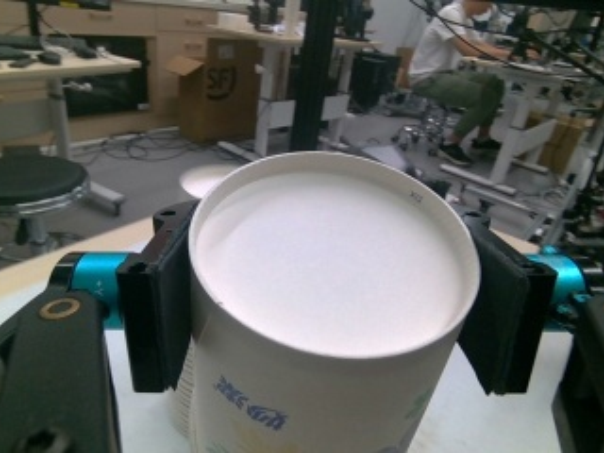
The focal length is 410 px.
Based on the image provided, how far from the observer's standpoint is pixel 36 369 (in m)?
0.054

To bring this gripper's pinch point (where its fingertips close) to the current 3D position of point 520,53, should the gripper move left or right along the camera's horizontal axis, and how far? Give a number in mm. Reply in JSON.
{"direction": "right", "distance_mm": 775}

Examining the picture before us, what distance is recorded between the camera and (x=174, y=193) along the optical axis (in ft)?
6.601

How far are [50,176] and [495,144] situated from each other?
10.125 ft

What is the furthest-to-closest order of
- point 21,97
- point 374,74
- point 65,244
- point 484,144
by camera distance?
point 374,74 > point 484,144 > point 21,97 > point 65,244

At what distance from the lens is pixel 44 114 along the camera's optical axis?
1670 mm

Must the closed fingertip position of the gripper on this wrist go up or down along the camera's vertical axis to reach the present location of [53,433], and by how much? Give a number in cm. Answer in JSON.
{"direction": "down", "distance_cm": 1.6}

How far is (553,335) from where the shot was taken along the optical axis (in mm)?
444

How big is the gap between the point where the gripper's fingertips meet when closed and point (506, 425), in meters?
0.309

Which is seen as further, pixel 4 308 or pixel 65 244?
pixel 65 244

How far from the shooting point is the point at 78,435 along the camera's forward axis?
0.045 m

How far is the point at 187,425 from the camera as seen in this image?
27.4cm

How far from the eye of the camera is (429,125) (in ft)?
11.746

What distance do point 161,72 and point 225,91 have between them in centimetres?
47.3

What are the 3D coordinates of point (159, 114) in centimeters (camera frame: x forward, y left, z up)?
(277.3, 98.6, 77.6)

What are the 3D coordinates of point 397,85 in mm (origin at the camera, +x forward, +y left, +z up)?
(4874, -1113, 1655)

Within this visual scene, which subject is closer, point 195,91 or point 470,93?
point 195,91

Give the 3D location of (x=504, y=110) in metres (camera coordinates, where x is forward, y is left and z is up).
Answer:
(3.050, -1.471, 0.846)

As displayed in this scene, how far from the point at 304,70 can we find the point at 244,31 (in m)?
0.952

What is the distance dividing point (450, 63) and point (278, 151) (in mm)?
1337

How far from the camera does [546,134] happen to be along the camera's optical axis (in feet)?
9.675

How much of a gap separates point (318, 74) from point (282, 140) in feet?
4.748

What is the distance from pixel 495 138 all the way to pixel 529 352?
11.517 ft

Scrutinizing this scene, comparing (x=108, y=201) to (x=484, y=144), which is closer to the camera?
(x=108, y=201)

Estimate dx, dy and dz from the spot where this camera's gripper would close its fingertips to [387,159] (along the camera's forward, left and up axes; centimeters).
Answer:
(199.4, -42.9, 34.8)

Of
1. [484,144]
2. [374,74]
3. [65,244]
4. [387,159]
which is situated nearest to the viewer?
[65,244]

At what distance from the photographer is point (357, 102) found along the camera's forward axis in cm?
424.0
